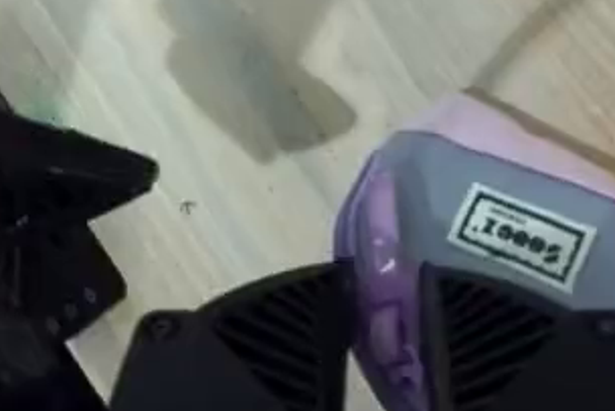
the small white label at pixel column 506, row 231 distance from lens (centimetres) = 22.5
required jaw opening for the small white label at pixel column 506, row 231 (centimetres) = 1.9
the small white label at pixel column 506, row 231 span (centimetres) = 4.0
